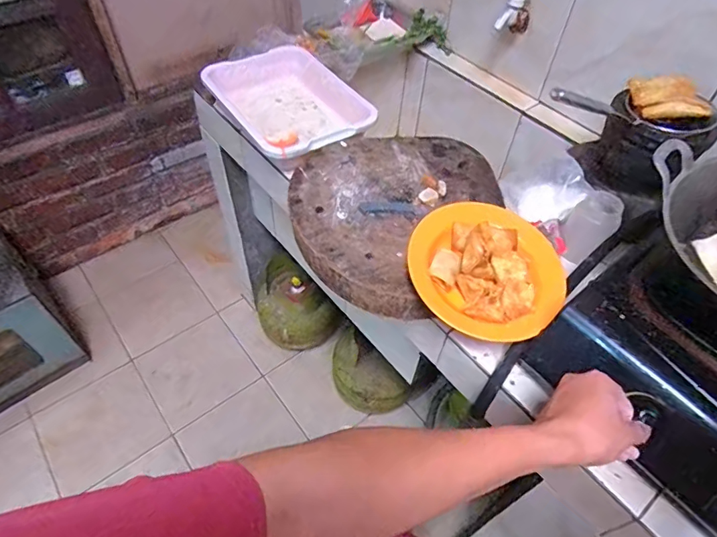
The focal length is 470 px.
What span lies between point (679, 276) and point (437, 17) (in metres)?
0.879

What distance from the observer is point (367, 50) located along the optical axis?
3.759ft

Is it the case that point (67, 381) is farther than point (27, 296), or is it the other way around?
point (67, 381)

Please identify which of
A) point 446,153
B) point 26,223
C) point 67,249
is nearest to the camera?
point 446,153

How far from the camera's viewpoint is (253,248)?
52.89 inches

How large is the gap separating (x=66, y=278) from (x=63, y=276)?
0.021 m

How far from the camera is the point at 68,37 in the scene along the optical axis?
1.271 m

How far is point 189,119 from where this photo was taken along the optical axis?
1.590 metres

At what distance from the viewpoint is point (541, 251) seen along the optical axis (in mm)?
670

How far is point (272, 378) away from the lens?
4.689ft

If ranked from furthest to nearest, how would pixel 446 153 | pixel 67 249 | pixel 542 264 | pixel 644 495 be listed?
pixel 67 249, pixel 446 153, pixel 542 264, pixel 644 495

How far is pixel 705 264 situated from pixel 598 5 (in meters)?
0.578

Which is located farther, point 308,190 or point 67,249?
point 67,249

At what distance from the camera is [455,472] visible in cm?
37.1

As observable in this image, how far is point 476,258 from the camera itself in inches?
24.05

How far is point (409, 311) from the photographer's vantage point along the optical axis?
64.1cm

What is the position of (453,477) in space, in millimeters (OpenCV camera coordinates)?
(75, 167, 370)

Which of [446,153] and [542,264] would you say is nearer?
[542,264]

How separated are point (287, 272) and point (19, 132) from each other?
83.2cm

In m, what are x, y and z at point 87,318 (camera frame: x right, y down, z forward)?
(-0.887, 0.163, 1.523)

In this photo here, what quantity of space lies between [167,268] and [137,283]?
11.2 centimetres

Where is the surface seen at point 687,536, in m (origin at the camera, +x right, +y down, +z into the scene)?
(0.361, 0.294, 0.511)

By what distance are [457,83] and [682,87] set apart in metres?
0.517
